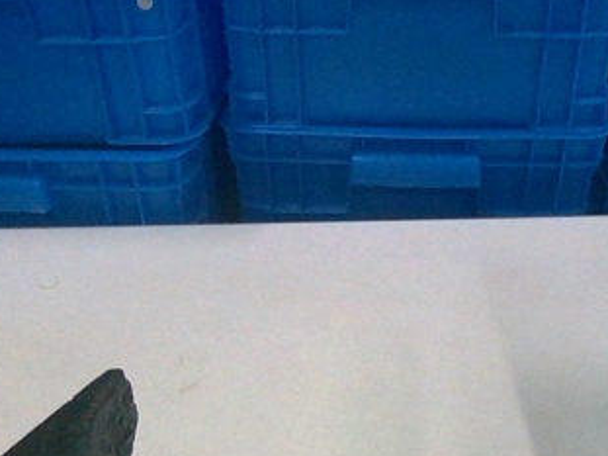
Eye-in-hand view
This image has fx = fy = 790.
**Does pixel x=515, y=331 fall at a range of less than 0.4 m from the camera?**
Nope

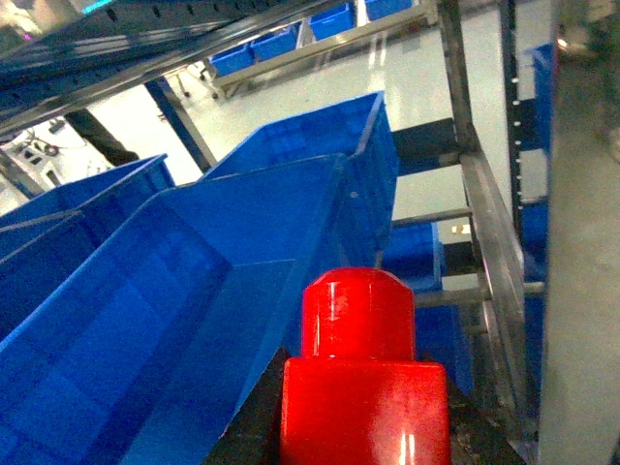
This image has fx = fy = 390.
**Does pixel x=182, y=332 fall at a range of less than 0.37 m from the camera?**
Nope

